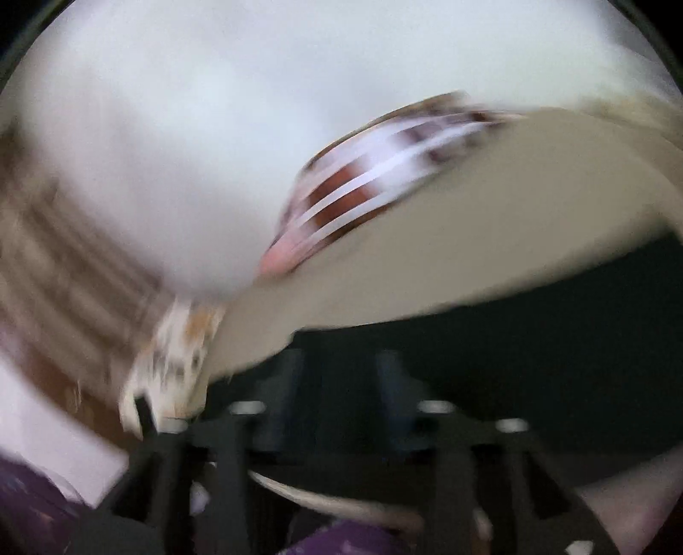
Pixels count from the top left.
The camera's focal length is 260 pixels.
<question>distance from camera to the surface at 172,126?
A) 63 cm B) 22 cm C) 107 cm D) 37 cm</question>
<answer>A) 63 cm</answer>
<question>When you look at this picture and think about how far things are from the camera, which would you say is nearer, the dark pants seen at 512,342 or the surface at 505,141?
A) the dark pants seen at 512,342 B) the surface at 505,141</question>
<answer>A) the dark pants seen at 512,342</answer>
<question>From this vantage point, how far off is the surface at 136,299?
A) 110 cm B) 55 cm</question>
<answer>A) 110 cm</answer>
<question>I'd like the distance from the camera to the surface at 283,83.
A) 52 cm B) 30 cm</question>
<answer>A) 52 cm</answer>
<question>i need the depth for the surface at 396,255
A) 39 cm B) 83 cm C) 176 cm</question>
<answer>A) 39 cm</answer>
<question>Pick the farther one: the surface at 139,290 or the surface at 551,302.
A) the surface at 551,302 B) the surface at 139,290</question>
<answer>B) the surface at 139,290</answer>
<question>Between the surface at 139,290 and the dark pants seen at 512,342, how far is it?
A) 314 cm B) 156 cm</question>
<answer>B) 156 cm</answer>
